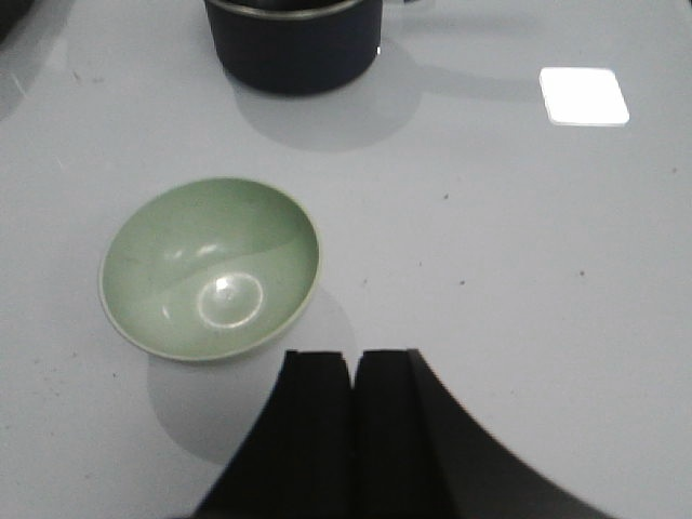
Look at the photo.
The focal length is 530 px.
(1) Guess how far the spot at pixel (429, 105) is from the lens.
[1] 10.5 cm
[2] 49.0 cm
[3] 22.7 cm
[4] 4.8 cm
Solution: [2]
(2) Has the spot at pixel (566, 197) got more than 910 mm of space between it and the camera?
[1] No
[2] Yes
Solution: [1]
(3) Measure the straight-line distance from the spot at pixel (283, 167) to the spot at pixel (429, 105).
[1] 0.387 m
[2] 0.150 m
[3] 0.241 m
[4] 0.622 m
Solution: [2]
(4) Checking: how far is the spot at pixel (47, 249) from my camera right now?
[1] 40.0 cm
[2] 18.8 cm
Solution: [1]
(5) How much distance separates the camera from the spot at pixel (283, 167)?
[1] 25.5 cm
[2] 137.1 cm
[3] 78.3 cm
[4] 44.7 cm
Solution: [4]
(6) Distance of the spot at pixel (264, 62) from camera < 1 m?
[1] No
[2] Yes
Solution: [2]
